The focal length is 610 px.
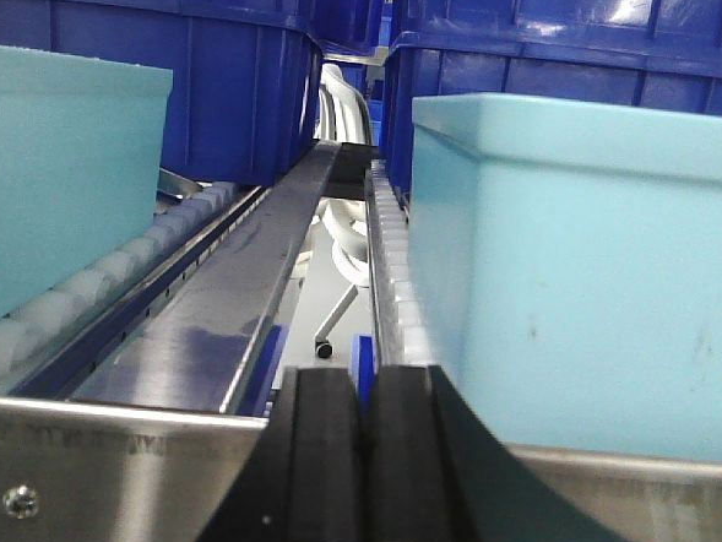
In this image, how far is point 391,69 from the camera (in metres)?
0.67

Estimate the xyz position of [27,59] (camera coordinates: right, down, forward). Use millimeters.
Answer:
(-147, -94, 266)

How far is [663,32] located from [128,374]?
1.904 ft

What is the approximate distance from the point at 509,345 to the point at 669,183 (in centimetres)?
7.2

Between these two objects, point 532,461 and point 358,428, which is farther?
point 532,461

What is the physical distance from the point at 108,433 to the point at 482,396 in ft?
0.40

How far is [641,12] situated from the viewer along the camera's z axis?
1.890 ft

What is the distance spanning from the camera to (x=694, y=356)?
21.0 cm

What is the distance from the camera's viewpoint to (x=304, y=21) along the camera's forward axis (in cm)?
61.9

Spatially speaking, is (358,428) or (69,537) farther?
(69,537)

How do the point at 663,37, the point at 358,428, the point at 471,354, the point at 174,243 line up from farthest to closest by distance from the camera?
the point at 663,37 → the point at 174,243 → the point at 471,354 → the point at 358,428

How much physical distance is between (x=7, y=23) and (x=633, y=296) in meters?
0.61

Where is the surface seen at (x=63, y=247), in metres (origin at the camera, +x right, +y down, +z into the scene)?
(-0.159, -0.013, 0.326)

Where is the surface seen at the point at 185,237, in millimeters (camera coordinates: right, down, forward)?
(-135, -26, 466)

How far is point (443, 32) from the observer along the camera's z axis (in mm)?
593

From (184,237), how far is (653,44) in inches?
18.64

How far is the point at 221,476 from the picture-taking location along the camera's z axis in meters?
0.17

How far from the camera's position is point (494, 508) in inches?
2.83

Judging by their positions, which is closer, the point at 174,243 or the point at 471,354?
the point at 471,354

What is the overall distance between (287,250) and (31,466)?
24.1 centimetres

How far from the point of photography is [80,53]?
0.58 metres

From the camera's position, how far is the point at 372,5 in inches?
38.39

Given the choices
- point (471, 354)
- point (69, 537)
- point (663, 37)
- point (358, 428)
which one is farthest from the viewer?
point (663, 37)
